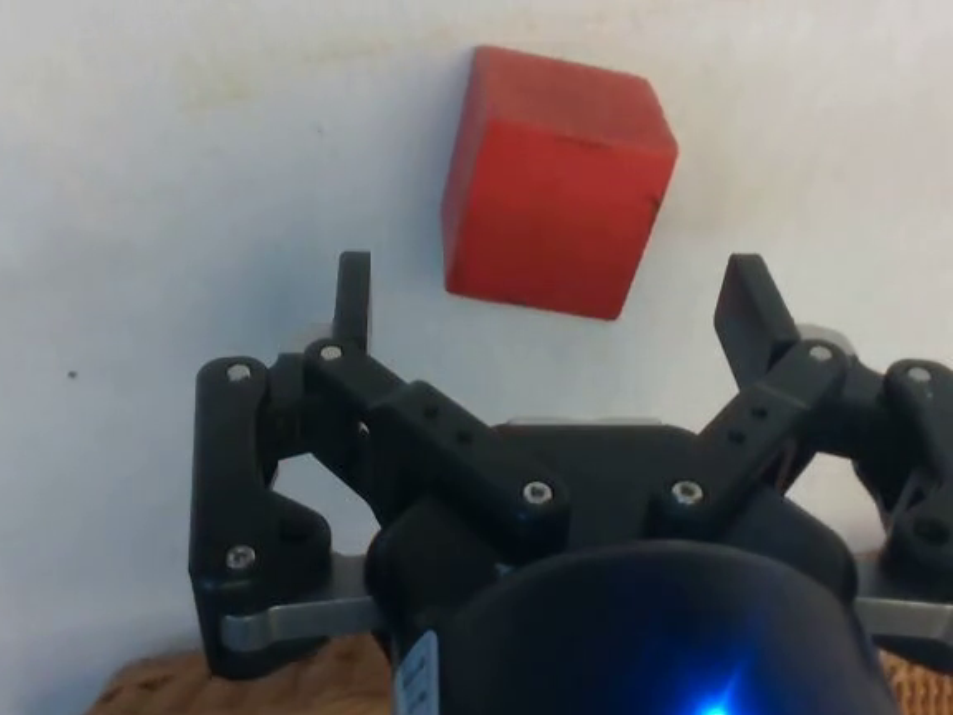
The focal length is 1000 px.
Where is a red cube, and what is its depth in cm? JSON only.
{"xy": [556, 184], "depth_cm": 24.2}
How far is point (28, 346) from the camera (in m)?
0.338
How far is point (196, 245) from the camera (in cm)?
31.4
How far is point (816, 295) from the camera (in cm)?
32.6
